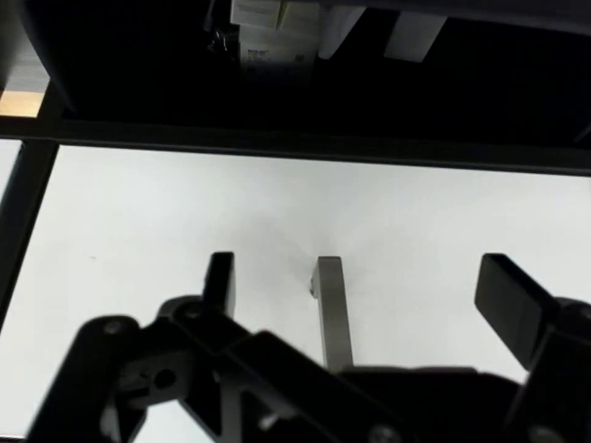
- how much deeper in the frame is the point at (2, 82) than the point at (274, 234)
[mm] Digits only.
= 476
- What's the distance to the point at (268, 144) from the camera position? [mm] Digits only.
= 277
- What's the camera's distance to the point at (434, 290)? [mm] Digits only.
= 246
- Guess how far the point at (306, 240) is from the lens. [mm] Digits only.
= 254
